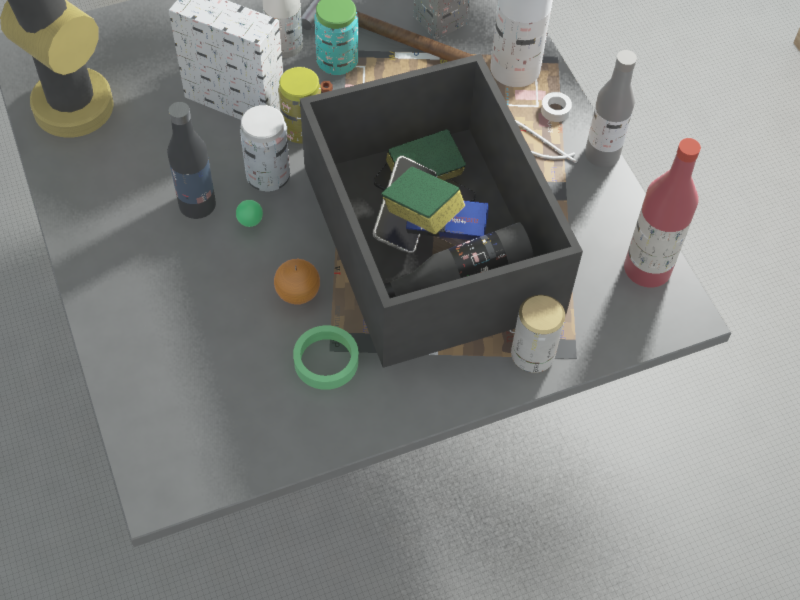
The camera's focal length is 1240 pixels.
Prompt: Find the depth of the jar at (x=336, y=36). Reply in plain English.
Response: In camera coordinates, the jar at (x=336, y=36) has a depth of 2.07 m.

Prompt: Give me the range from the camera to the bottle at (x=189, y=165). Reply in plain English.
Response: From the lens, the bottle at (x=189, y=165) is about 1.87 m away.

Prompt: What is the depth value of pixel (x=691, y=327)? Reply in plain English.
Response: Pixel (x=691, y=327) lies at roughly 1.90 m from the camera.

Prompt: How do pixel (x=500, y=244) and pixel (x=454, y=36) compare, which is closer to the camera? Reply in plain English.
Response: Between pixel (x=500, y=244) and pixel (x=454, y=36), the lens is nearest to pixel (x=500, y=244).

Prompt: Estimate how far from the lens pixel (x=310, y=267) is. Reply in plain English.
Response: Seen from the camera, pixel (x=310, y=267) lies at a depth of 1.87 m.

